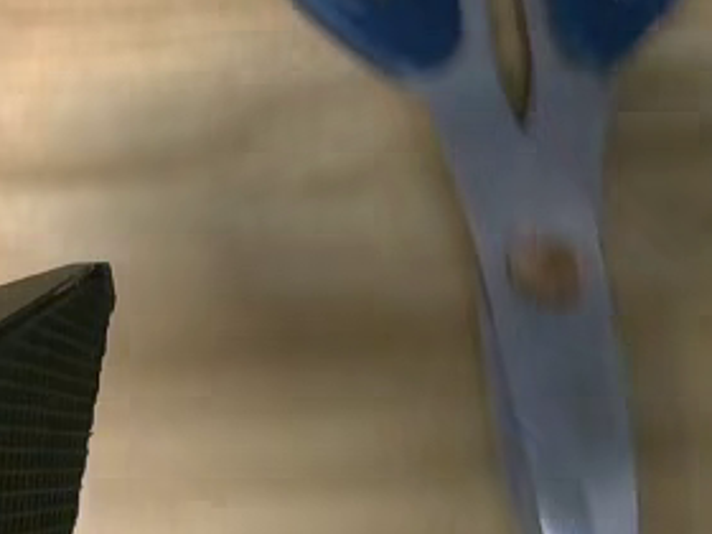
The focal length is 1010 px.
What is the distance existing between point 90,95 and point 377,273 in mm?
46

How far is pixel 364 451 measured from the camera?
0.436 feet

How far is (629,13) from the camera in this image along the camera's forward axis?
0.444 ft

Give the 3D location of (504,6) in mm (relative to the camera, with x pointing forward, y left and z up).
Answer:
(137, -21, 36)

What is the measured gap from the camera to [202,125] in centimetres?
13.7

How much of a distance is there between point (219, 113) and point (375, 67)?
0.072 feet

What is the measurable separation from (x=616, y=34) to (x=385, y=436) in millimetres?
62

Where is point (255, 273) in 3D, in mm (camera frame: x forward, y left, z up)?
(135, 13, -1)

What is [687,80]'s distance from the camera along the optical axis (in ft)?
0.458

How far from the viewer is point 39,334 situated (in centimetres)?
8.3

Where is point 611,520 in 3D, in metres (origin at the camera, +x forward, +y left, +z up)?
(0.127, -0.032, -0.031)

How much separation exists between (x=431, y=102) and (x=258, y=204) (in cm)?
2.7

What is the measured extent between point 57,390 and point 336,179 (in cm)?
5.9

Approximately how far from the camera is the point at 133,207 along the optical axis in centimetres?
13.5

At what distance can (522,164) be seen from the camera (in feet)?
0.439

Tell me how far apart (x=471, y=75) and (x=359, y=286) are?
3.2 cm

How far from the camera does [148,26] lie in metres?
0.138

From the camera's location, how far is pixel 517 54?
136 millimetres
